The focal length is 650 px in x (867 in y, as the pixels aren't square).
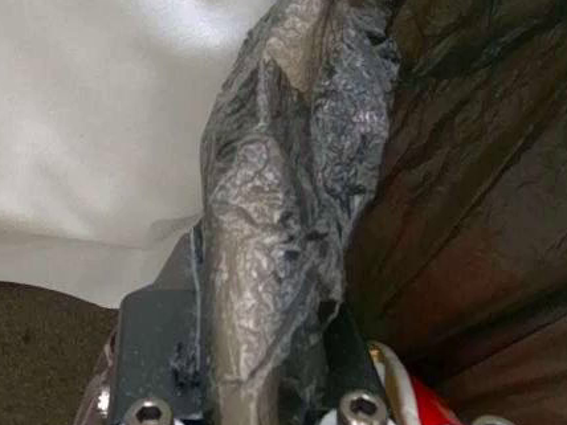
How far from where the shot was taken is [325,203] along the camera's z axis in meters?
0.13

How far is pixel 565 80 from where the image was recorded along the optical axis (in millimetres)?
217

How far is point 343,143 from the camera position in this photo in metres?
0.14

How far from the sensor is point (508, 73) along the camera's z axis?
21.1 centimetres

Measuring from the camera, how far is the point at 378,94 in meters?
0.14

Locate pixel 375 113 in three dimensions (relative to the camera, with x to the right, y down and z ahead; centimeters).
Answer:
(1.8, -1.5, 13.8)

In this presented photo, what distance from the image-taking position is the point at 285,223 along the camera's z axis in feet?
0.39

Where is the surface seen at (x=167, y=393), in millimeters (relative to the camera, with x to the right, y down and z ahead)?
(-20, 24, 111)

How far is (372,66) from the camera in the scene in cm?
14.2

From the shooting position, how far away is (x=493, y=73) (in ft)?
0.69

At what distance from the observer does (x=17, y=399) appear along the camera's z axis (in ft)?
1.88
